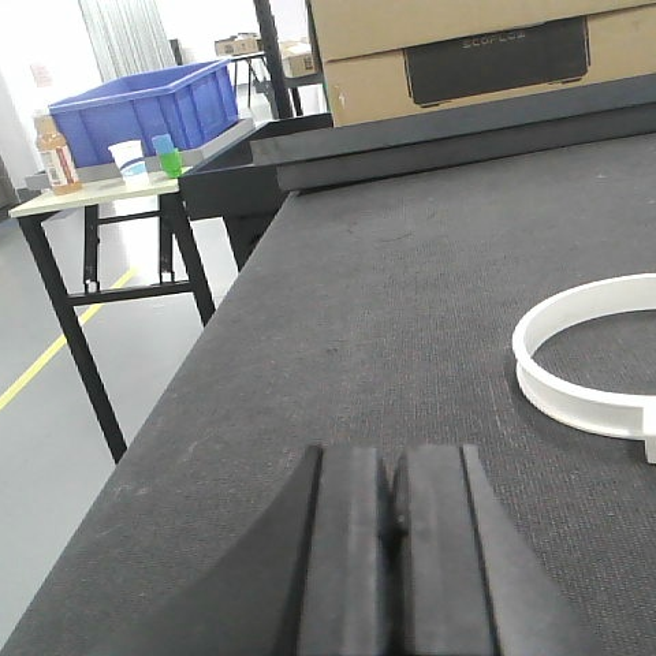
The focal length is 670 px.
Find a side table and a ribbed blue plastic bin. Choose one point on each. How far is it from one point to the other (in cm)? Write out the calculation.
Side table: at (93, 198), depth ≈ 158.5 cm
Ribbed blue plastic bin: at (148, 99), depth ≈ 164.8 cm
Offset in the image plane ≈ 27.5 cm
Depth offset = 164.8 − 158.5 = 6.3 cm
Total distance = √(offset in the image plane² + depth offset²) = √(27.5² + 6.3²) = 28.2 cm
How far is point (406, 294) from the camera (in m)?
0.584
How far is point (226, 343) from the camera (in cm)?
56.8
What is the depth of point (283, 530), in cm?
8.8
